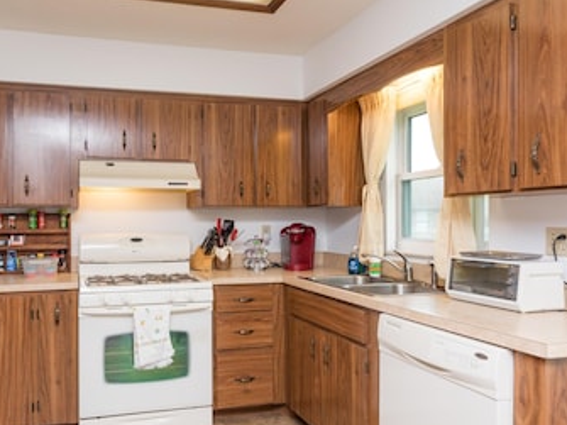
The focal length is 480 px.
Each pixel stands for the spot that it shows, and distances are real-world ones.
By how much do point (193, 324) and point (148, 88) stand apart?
1624mm

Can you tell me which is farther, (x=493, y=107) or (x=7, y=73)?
(x=7, y=73)

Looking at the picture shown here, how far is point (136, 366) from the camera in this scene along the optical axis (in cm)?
263

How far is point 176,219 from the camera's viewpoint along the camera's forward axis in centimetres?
353

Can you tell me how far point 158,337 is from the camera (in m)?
2.66

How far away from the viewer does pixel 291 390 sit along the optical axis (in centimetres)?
309

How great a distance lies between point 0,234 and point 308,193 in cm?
222

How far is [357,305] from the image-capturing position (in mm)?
2385

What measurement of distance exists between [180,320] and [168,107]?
4.85 ft

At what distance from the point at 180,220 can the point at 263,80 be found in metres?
1.21

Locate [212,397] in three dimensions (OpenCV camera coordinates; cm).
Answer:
(-45, 114, 291)

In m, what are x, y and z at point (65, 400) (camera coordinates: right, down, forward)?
(-1.30, 1.12, 2.63)

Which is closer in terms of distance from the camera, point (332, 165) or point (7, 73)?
point (7, 73)

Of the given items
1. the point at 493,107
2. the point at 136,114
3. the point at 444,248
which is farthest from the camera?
the point at 136,114

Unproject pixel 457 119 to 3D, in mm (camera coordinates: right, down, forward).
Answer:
(746, -411, 2312)

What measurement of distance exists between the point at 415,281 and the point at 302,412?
1038 mm

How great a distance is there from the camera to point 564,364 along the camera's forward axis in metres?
1.59

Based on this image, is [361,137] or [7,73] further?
[361,137]

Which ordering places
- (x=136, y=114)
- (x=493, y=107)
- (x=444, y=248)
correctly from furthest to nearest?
1. (x=136, y=114)
2. (x=444, y=248)
3. (x=493, y=107)

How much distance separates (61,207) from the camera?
121 inches

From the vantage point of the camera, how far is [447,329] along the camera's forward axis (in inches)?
73.0

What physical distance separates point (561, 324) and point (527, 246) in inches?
22.6

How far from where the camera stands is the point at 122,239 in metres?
3.12
